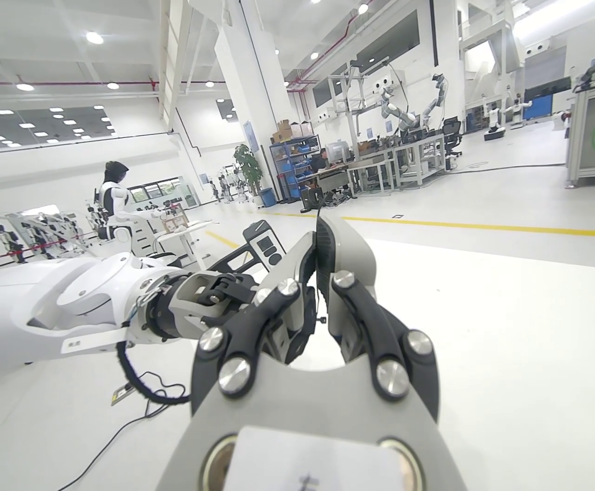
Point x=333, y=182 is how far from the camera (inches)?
170.2

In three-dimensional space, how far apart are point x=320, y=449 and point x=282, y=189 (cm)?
506.9

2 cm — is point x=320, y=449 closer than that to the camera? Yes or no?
no

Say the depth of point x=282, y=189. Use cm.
494.8

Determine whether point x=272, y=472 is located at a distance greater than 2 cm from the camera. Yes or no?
yes

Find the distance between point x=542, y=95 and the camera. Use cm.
457.8

